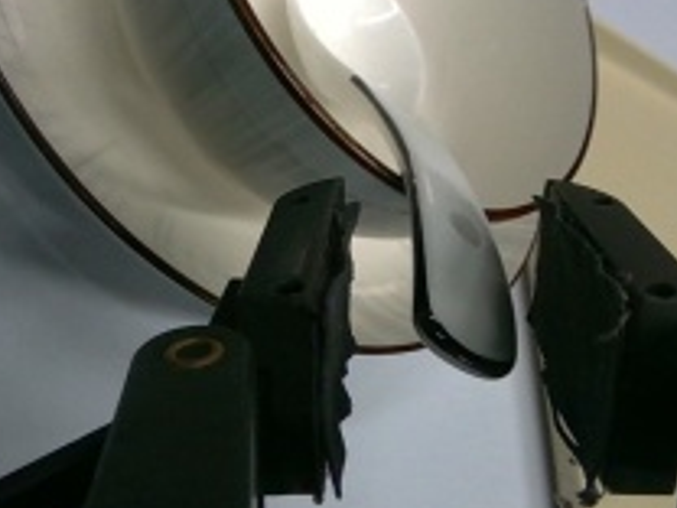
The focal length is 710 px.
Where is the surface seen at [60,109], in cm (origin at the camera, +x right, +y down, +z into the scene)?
(-5.0, -2.6, 13.0)

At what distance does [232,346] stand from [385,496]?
12.9cm

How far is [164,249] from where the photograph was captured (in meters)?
0.13

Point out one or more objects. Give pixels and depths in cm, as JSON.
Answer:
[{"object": "bowl", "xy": [496, 1], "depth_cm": 17.7}, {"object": "spoon", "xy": [428, 219], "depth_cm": 8.5}]

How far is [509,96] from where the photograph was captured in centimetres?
17.1

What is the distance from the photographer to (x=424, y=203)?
8.7cm

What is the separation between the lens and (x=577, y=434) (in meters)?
0.09

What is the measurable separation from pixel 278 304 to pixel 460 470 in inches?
5.98

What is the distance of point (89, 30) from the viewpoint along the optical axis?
13.9cm

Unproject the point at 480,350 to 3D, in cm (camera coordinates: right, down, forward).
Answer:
(1.6, 1.0, 7.7)

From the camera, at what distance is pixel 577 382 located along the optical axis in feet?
0.29

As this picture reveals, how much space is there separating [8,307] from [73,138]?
35 millimetres

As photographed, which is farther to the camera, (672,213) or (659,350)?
(672,213)

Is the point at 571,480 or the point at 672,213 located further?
the point at 672,213

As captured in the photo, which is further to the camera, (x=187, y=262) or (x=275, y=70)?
(x=187, y=262)

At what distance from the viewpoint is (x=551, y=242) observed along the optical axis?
9.6cm

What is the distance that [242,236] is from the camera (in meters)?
0.14
